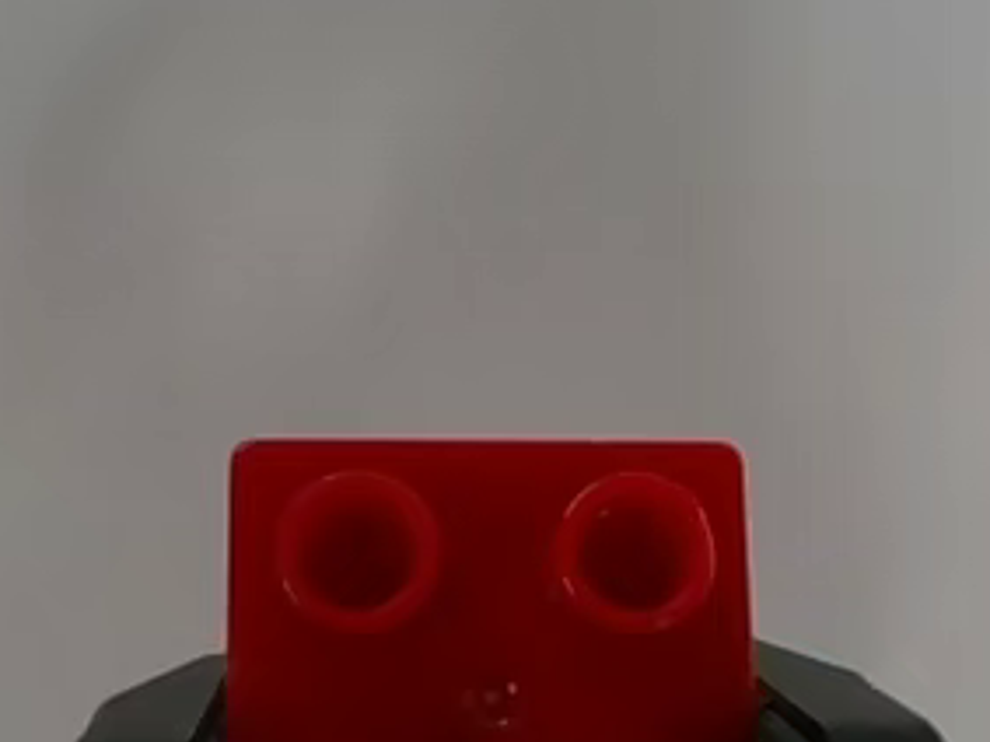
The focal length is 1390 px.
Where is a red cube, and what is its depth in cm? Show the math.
Position in the image: (488, 726)
Opposite edges: (228, 707), (753, 700)
Apparent span = sqrt((753 - 228)^2 + (707 - 700)^2) = 525 px
Physical span: about 3.1 cm
Depth = focal length * physical span / apparent span = 1390 * 3.1 / 525 = 8.2 cm
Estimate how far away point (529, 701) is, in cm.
8.2
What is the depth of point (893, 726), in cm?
7.6
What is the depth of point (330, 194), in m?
0.210
